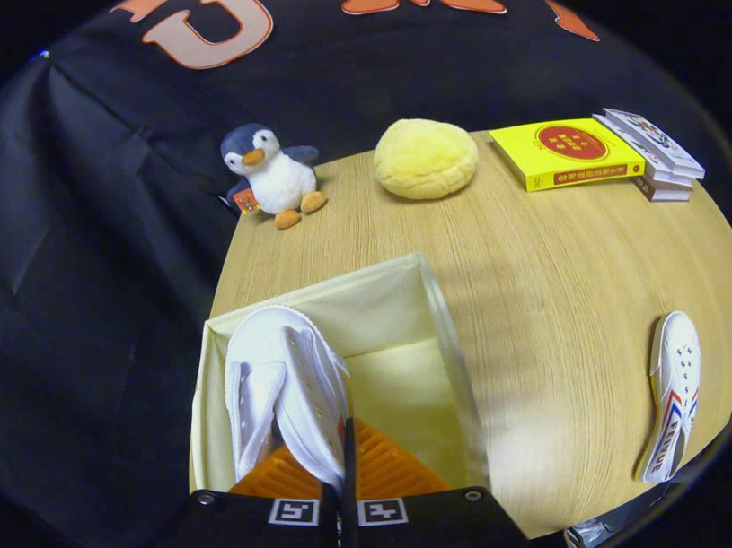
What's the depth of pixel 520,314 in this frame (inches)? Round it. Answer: 12 inches
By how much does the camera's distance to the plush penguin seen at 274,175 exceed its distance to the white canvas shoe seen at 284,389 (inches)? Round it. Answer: 13 inches
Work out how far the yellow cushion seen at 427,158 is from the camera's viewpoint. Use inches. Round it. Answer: 15 inches
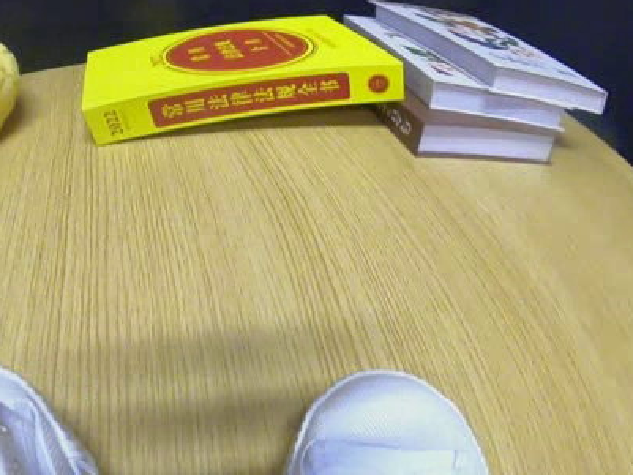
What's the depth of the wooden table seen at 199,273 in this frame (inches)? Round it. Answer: 11 inches
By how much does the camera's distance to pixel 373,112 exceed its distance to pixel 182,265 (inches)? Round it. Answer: 7 inches
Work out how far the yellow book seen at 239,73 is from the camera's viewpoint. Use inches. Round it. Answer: 15 inches
